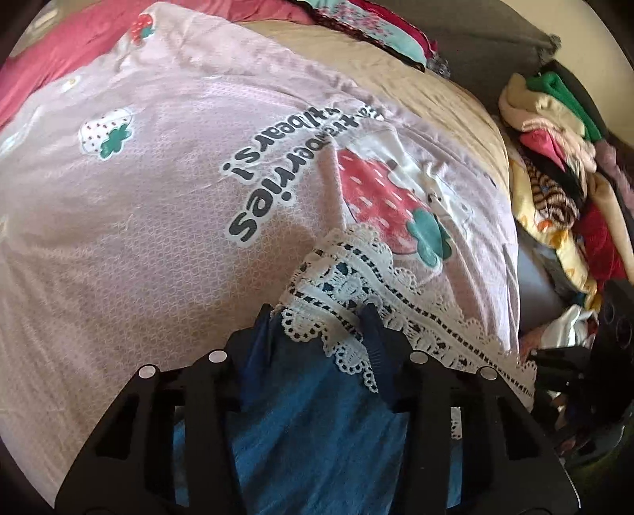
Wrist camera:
What is the distance between the camera and the surface at (274, 115)? Round it. Answer: 19 cm.
What's the depth of the surface at (164, 177) in this frame? Round it. Answer: 14 cm.
i need the depth for the surface at (151, 193)
Round it. Answer: 13 cm.
How much extra depth does the surface at (153, 184) have over the surface at (312, 368)? Round it. Answer: 4 cm.
